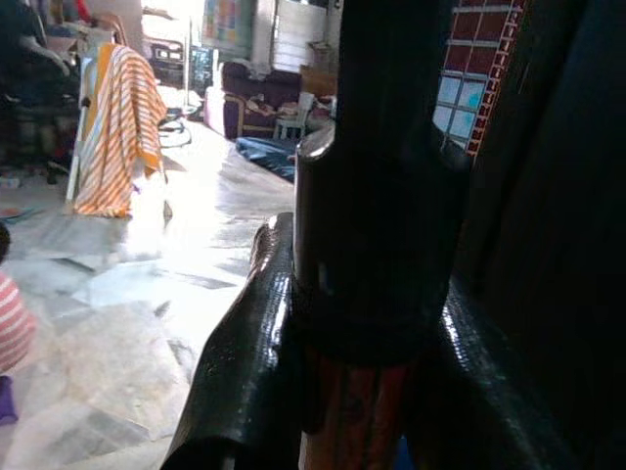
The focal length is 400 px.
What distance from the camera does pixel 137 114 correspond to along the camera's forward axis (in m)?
2.02

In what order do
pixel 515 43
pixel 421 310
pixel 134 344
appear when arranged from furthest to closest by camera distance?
pixel 134 344, pixel 515 43, pixel 421 310

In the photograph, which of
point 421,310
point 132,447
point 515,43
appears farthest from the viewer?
point 132,447

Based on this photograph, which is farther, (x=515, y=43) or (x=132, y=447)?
(x=132, y=447)

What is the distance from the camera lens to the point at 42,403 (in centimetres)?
104.3

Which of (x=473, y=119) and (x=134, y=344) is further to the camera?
(x=134, y=344)

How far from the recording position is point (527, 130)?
70.6 centimetres

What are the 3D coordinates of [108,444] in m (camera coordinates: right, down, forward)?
(-0.508, 0.516, 0.980)

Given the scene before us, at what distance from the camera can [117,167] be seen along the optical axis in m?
2.04

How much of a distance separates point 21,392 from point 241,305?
4.349 feet

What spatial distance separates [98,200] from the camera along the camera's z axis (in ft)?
6.62

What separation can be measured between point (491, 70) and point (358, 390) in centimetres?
76.0

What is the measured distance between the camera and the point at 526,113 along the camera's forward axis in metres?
0.69

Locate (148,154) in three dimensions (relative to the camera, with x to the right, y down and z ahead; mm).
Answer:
(-860, -415, 2058)

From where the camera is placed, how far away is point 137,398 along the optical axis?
110.7cm

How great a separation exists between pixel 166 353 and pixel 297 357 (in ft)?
4.41

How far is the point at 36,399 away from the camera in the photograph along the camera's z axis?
1.05 m

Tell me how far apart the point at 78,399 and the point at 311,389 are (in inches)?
49.58

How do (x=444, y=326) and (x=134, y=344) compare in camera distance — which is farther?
(x=134, y=344)

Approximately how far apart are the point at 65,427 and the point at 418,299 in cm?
123.5

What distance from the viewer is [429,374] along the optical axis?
0.197 ft

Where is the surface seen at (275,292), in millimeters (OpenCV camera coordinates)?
(-7, 10, 66)

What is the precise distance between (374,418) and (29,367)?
54.89 inches
